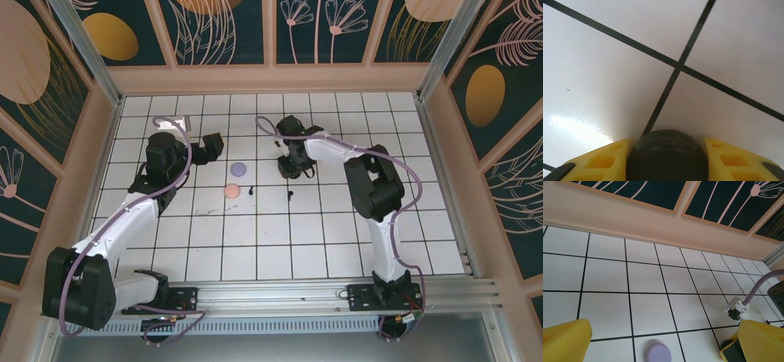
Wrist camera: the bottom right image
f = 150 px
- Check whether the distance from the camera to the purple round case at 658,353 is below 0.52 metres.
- Yes
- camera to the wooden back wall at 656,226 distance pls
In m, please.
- Somewhere near 0.498 metres.
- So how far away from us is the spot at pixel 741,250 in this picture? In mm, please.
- 694 millimetres.
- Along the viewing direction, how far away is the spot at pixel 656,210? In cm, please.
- The depth is 45.7 centimetres.
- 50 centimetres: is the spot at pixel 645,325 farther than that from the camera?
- No
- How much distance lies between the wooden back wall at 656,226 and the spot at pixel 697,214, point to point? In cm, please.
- approx 14.1 centimetres
